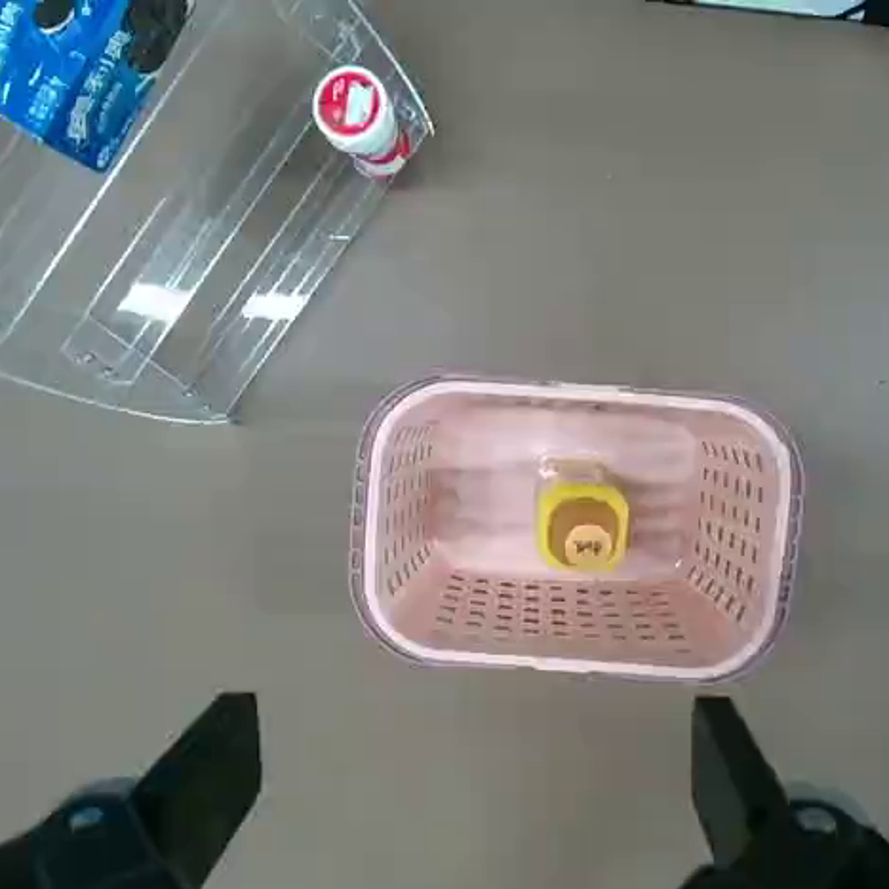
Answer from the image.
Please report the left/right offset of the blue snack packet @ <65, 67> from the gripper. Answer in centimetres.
Left: 23.6 cm.
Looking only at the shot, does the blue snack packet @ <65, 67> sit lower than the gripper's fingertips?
No.
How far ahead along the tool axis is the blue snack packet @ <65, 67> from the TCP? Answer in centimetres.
25.8 cm.
